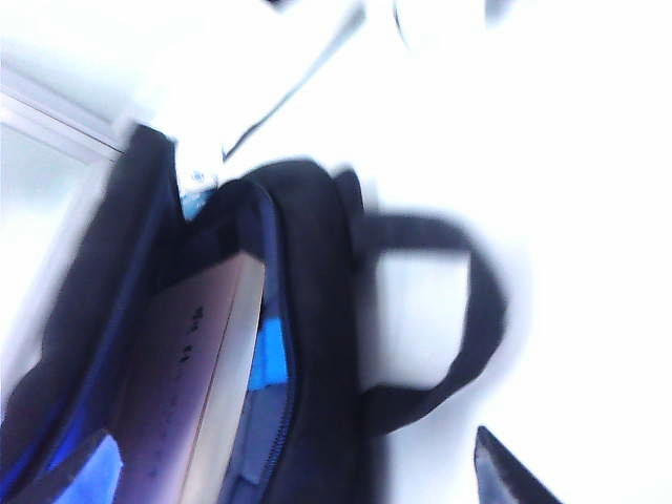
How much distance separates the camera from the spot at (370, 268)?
Roughly 28.3 cm from the viewpoint.

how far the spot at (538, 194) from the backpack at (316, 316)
Looks like 12.4 cm.

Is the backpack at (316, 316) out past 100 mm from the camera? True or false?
true

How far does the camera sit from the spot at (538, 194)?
Its depth is about 21.2 cm.

